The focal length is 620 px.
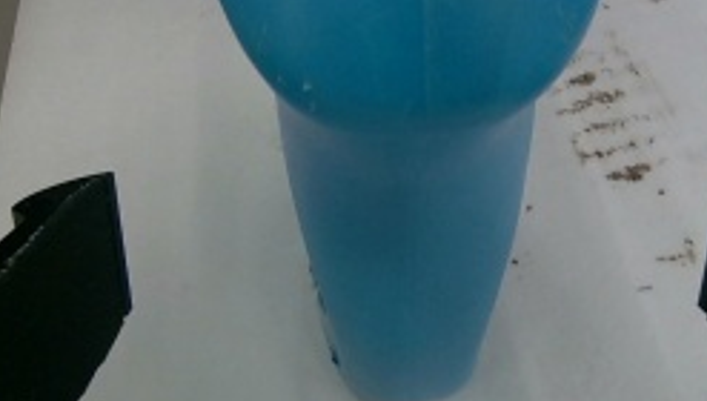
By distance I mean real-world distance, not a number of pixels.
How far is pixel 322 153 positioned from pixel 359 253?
1.07 inches

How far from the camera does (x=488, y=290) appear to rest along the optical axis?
0.125 meters

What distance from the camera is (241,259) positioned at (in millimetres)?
217

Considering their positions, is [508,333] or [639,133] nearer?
[508,333]

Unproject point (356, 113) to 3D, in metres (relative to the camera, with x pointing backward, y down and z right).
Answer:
(-0.066, -0.009, 0.000)

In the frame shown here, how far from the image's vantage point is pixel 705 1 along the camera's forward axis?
0.868 ft

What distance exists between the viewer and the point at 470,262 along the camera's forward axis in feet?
0.353

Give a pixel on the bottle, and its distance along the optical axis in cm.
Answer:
(405, 101), 6.4 cm

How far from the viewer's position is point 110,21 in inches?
11.21

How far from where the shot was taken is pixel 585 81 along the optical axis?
0.809 feet

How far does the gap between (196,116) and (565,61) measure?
20.4 centimetres

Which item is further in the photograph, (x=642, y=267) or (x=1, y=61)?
(x=1, y=61)

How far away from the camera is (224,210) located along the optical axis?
22.8 centimetres

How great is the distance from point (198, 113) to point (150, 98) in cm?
2.4

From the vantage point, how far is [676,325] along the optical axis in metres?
0.196

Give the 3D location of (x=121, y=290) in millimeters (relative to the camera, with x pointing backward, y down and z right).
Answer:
(-97, 14, -36)

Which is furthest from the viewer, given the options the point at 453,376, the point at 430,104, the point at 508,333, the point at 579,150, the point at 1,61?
the point at 1,61

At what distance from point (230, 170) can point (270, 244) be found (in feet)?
0.120
